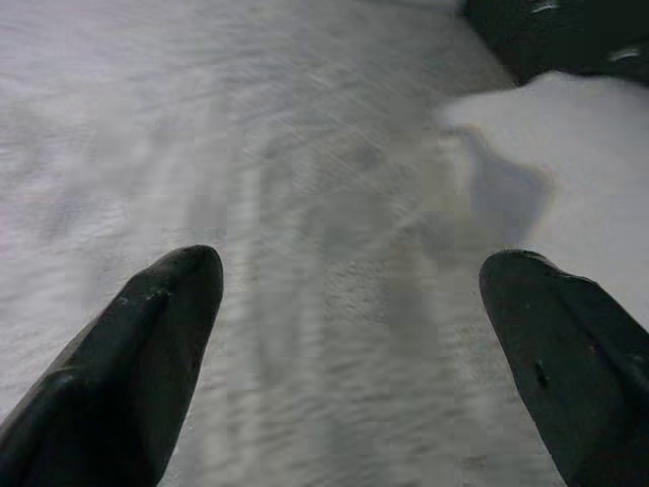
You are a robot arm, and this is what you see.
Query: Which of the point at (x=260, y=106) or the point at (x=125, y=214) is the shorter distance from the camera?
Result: the point at (x=125, y=214)
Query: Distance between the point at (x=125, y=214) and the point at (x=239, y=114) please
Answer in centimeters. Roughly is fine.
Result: roughly 26 cm
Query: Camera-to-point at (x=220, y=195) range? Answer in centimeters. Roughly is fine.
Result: roughly 50 cm
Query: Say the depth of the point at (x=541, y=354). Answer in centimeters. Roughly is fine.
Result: roughly 8 cm
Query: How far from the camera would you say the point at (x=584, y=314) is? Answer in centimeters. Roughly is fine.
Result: roughly 7 cm
